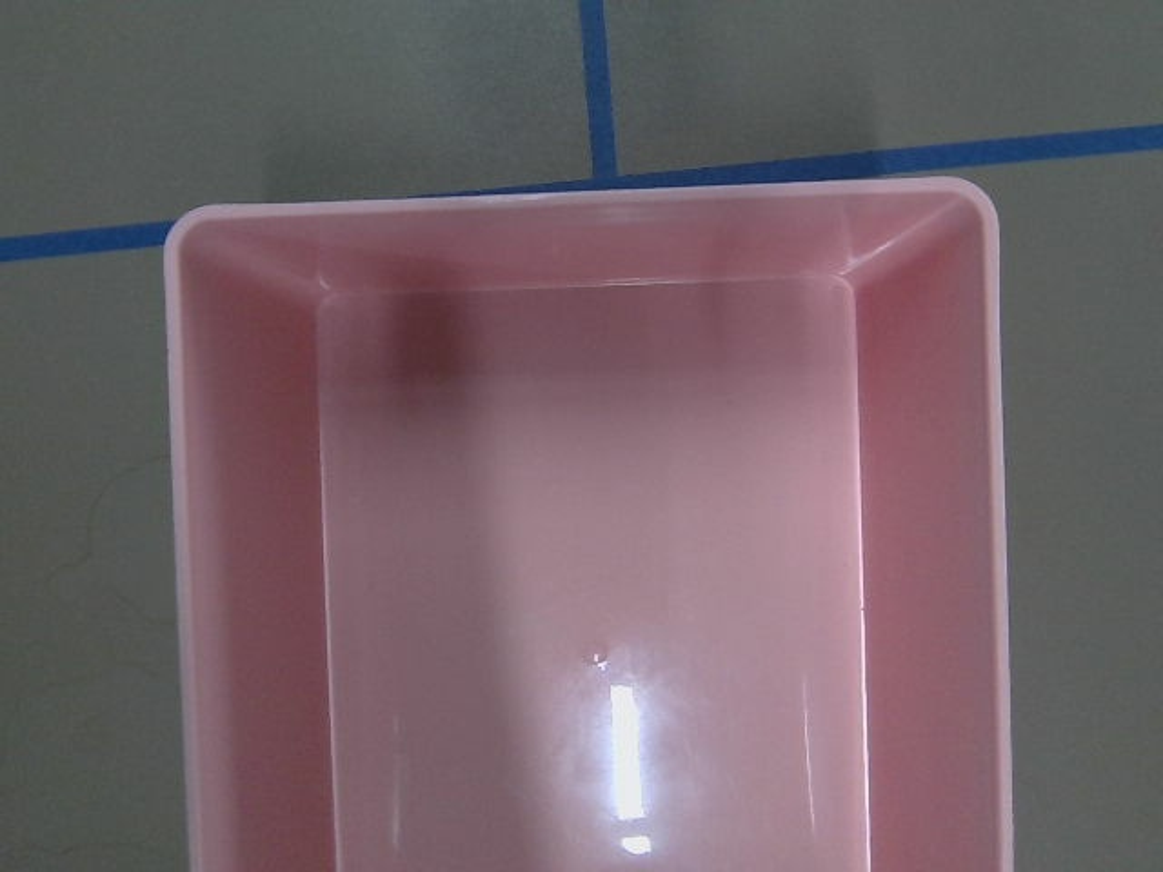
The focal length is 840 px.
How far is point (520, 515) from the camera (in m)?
0.351
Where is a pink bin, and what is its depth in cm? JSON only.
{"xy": [587, 504], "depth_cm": 35.1}
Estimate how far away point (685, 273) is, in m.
0.340
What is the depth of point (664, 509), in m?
0.350
